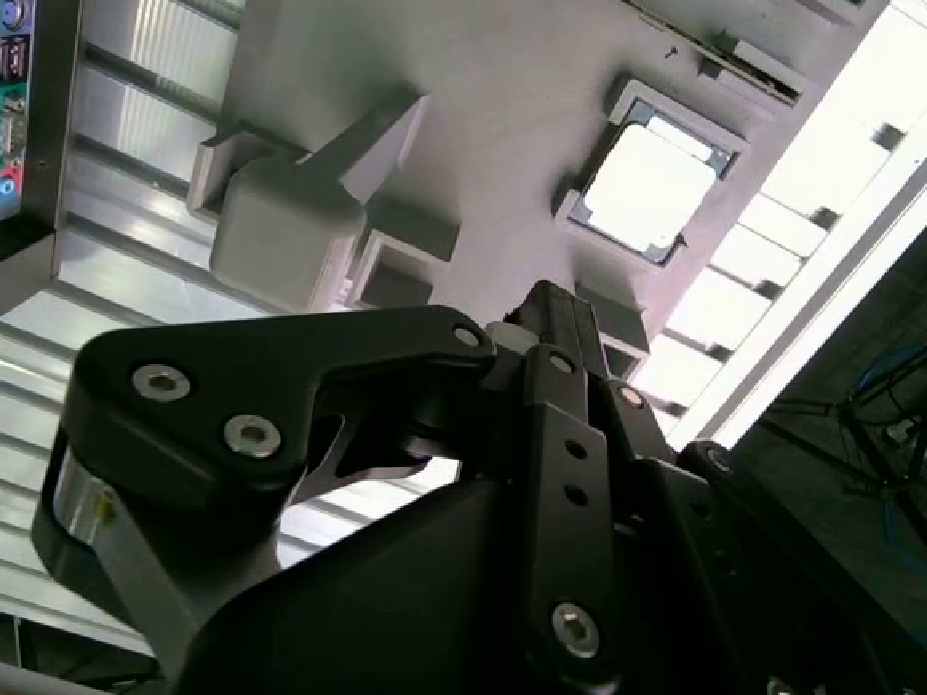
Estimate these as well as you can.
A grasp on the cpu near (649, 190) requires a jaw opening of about 4.3 centimetres.
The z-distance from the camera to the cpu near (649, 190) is 25.7 centimetres.
